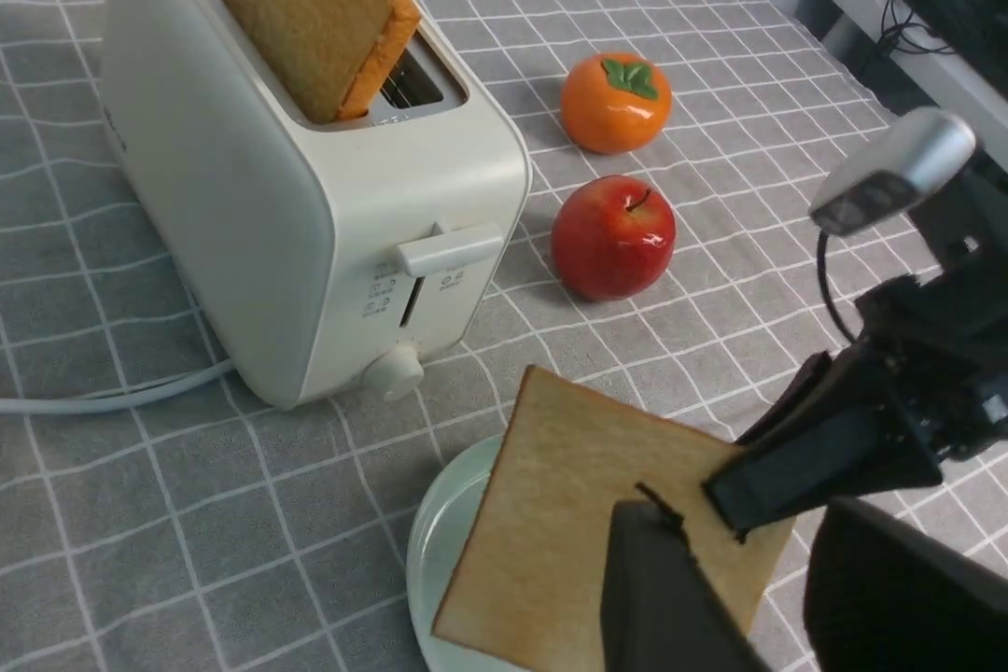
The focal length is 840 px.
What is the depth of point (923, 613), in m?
0.091
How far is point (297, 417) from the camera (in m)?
0.450
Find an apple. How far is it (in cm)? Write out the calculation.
Position in the image: (613, 235)
Edge pixels: (550, 250), (676, 225)
Size in the image = sqrt((676 - 550)^2 + (250 - 225)^2) = 128 px
Actual size: about 8.2 cm
Distance from the camera = focal length * actual size / size in the image = 840 * 8.2 / 128 = 53.8 cm
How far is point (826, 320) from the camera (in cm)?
67.5
